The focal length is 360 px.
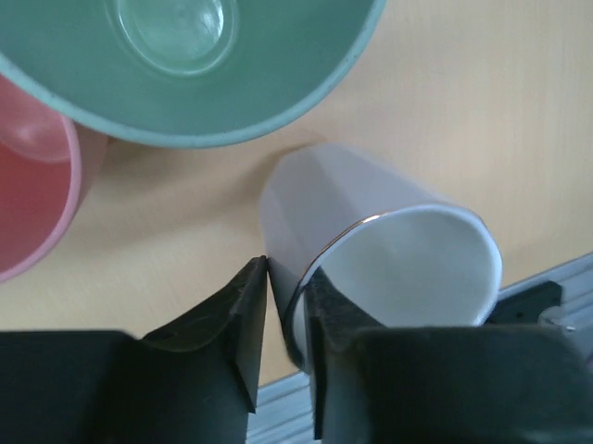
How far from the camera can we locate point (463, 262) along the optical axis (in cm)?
14.3

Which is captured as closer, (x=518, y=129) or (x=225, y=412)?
(x=225, y=412)

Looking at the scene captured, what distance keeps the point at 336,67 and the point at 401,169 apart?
0.168 metres

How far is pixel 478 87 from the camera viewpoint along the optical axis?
0.229 metres

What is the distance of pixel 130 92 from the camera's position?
100 mm

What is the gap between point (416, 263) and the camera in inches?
6.48

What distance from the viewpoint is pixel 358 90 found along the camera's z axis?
207mm

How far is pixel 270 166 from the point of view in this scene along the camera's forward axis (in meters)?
0.209

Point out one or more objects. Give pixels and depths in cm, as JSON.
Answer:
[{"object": "pink-red tumbler", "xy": [32, 185], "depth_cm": 15.8}]

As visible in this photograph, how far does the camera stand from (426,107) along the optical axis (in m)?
0.224

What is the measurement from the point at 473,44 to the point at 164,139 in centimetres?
21.7

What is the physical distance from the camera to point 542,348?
0.033 metres

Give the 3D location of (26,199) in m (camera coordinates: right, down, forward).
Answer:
(-0.109, -0.011, 0.143)

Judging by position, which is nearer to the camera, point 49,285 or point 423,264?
point 423,264

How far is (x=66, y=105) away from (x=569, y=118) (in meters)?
0.312

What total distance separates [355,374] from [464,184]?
248 mm

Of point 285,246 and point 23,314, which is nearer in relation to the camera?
point 285,246

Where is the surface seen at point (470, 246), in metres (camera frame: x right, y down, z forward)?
(0.065, 0.007, 0.137)
